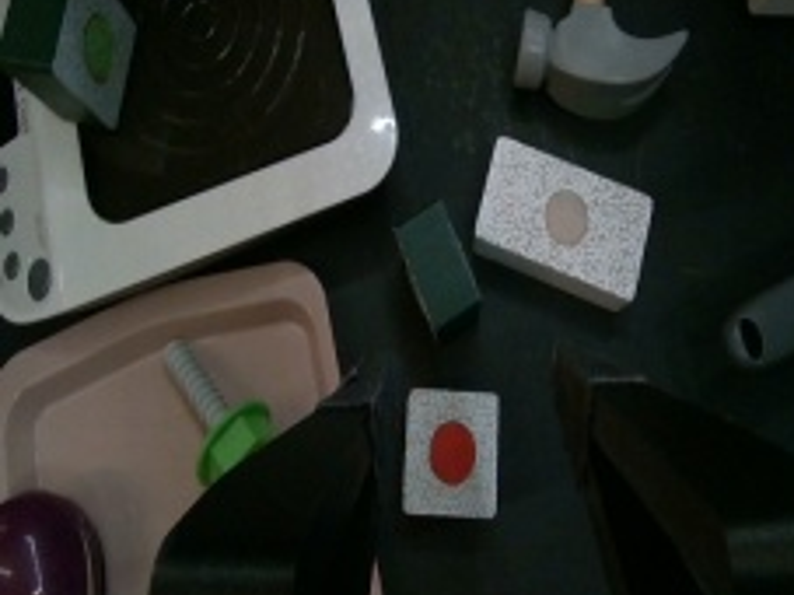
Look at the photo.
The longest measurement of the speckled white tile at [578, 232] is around 6.5 cm.
